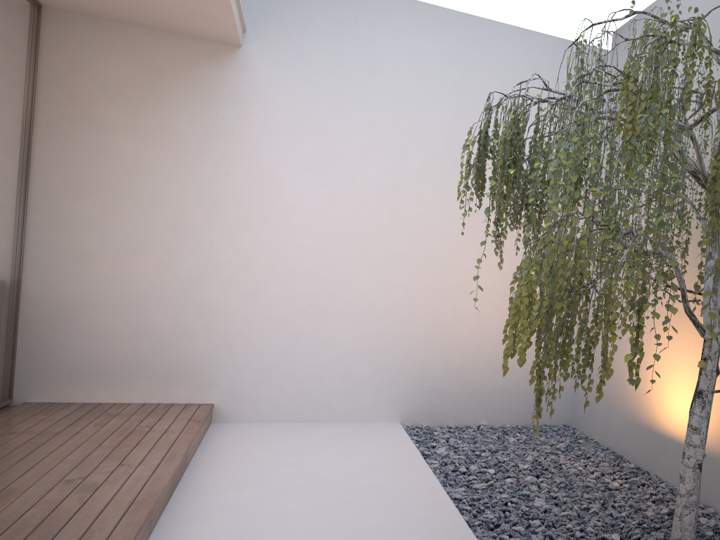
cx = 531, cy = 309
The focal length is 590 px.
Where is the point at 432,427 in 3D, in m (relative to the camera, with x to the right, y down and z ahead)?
(-0.73, 0.94, 4.71)

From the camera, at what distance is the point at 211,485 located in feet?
9.83

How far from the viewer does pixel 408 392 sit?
4.63 metres

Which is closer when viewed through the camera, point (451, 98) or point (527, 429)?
point (451, 98)

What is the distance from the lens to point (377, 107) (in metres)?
4.38

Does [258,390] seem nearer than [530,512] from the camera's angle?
No

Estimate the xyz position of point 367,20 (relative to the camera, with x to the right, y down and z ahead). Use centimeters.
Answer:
(-120, -211, 431)

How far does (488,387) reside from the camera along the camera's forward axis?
191 inches

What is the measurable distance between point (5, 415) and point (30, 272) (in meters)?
0.90

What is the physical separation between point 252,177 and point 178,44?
3.09 feet

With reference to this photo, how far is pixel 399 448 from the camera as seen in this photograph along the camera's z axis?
12.8ft

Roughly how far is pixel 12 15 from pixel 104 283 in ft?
5.18

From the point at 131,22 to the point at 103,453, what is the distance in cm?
274

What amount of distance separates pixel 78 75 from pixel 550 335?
12.4 ft

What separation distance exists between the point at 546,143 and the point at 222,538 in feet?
7.00

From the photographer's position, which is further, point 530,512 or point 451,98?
point 451,98

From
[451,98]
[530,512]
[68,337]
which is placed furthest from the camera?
[451,98]

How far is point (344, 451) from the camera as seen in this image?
375 centimetres

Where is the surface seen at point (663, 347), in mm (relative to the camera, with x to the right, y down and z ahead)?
(924, 253, 3968)

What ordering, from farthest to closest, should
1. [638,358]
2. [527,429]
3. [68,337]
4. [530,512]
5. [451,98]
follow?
[527,429]
[451,98]
[68,337]
[530,512]
[638,358]

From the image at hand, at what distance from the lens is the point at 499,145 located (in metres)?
2.56

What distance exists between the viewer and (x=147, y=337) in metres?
3.96

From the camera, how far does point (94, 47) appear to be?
3734 mm
